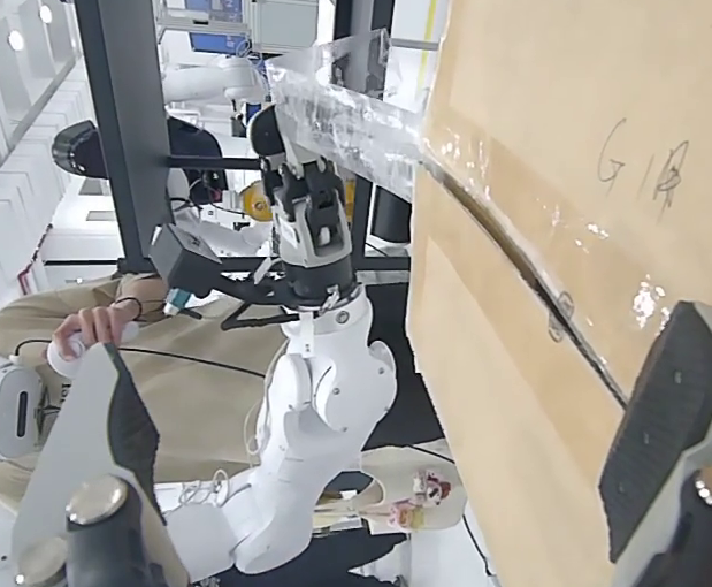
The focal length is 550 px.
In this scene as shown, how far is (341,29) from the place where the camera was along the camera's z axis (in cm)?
85.7

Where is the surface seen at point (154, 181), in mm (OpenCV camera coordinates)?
(-310, -166, 892)

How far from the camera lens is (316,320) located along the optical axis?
1.545 feet

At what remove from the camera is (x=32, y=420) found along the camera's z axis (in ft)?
3.06

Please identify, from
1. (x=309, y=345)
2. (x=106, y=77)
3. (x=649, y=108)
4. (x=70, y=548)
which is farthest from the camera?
(x=106, y=77)

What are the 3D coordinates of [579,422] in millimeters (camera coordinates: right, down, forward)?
(64, 39, 156)

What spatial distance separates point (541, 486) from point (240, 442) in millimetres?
820

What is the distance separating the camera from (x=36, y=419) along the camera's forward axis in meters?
0.94

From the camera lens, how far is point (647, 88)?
12.1 centimetres

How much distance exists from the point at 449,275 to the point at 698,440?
18.4 centimetres

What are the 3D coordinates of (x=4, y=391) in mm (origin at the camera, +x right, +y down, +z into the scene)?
(-533, 153, 906)

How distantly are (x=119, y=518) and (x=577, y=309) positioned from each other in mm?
122

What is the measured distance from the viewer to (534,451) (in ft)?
0.60

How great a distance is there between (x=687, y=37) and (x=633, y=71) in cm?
1.8

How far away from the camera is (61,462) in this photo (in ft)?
0.31

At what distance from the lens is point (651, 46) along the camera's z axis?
118 millimetres

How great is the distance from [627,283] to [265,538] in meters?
0.55

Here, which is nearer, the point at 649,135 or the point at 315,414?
the point at 649,135

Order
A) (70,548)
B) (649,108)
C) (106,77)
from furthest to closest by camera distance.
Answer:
(106,77) > (649,108) > (70,548)

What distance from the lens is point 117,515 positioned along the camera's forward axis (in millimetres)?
80

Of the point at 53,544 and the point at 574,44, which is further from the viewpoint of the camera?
the point at 574,44

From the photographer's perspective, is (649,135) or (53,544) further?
(649,135)

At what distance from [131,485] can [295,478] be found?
48.8 centimetres
